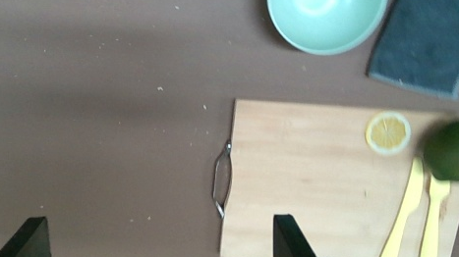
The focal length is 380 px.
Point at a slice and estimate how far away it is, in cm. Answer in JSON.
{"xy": [388, 132], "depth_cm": 49.9}
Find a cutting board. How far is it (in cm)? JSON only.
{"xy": [304, 162], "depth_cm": 51.3}
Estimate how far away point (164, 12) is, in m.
0.485
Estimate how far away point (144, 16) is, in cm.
48.6
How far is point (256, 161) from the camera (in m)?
0.515
